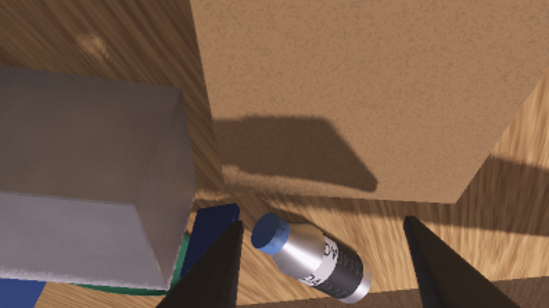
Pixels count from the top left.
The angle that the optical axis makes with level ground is 42°.
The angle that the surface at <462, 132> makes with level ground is 0°.
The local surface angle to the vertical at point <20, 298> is 0°.
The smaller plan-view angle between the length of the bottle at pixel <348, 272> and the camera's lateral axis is 46°.
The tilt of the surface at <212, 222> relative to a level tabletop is 90°.
